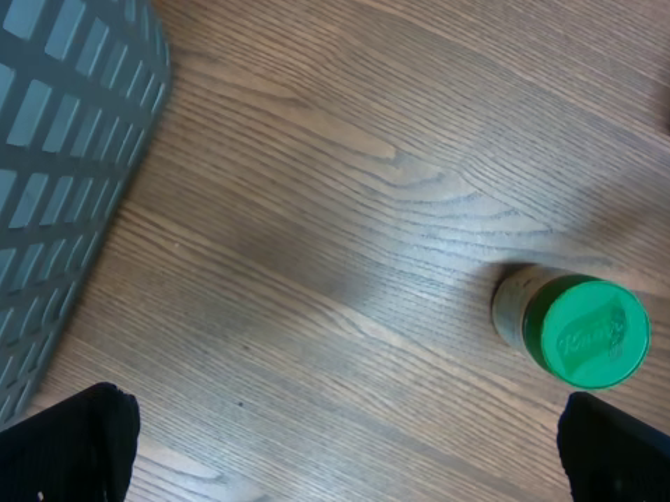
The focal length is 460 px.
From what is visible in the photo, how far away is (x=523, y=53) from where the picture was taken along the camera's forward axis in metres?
0.33

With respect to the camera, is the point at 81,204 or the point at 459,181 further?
the point at 459,181

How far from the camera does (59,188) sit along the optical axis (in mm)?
226

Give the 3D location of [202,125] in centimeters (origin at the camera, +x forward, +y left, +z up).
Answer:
(33.6, 9.8, 9.3)

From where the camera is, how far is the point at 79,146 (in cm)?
22.6

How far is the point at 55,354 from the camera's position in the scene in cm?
34.8

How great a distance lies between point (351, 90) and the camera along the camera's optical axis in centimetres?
33.4

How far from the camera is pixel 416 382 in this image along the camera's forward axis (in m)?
0.35

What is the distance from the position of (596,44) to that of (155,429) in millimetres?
444

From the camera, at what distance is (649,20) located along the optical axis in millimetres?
330

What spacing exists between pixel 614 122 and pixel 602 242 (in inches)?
3.58

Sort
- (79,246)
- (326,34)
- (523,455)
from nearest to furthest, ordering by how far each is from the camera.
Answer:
1. (79,246)
2. (326,34)
3. (523,455)

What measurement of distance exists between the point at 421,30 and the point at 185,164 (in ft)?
0.66

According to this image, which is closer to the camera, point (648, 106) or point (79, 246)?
point (79, 246)

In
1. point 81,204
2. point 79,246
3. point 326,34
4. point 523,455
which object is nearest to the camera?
point 81,204

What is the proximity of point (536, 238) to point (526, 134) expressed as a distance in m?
0.08

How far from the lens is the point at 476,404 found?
0.35 metres

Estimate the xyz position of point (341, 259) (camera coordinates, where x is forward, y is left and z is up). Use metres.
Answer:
(0.343, -0.005, -0.006)

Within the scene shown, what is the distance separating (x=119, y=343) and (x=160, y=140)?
0.16m

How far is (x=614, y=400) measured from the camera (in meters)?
0.35

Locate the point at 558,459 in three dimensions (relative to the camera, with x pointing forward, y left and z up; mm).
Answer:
(353, -177, -165)

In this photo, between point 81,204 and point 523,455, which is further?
point 523,455

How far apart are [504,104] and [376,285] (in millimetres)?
165
